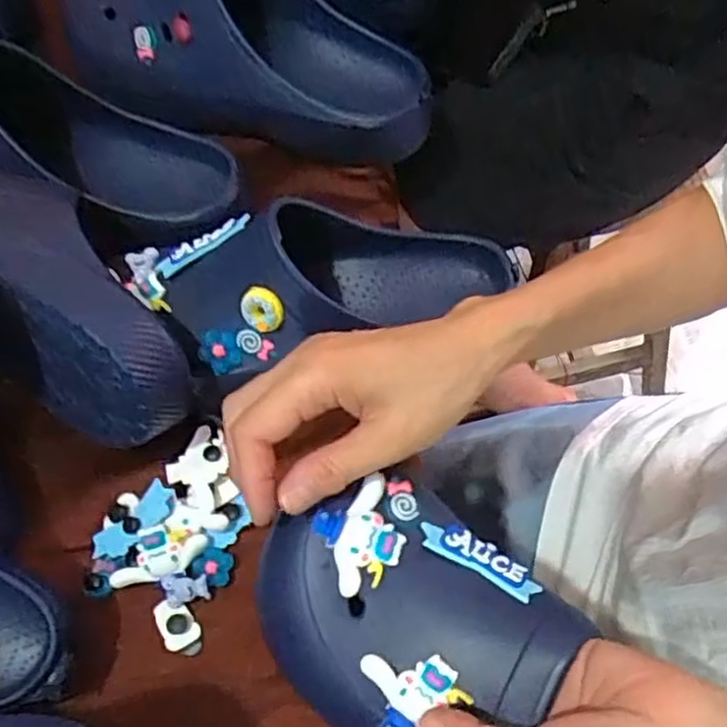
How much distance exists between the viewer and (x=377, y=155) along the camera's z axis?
572 mm

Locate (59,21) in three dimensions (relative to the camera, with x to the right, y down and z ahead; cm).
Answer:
(-22.3, -24.9, 62.1)

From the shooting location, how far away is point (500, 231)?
2.190ft

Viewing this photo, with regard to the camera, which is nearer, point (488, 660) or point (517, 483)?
point (488, 660)

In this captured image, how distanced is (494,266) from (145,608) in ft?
1.01

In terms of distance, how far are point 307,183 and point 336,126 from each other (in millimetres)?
48

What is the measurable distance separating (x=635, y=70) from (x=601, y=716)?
0.50m

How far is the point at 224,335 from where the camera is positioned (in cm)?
43.4

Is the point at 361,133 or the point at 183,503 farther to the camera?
the point at 361,133

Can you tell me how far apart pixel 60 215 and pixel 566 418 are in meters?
0.40

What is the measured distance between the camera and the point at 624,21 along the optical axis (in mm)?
558

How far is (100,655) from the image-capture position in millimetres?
402

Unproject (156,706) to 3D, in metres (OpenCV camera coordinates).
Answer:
(-0.117, 0.197, 0.381)

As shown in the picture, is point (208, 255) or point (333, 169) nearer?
point (208, 255)

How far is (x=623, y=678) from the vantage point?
262mm

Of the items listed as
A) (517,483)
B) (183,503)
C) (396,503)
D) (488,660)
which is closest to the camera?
(488,660)

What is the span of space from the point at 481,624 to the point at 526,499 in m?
0.22

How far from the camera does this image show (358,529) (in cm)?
31.5

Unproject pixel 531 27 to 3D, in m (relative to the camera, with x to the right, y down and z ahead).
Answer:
(0.141, -0.263, 0.599)

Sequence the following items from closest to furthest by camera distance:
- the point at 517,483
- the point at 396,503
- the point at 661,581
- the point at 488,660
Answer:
the point at 488,660 < the point at 396,503 < the point at 661,581 < the point at 517,483

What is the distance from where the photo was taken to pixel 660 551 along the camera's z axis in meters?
0.41

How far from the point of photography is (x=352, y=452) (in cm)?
30.8

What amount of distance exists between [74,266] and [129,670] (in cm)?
23.0
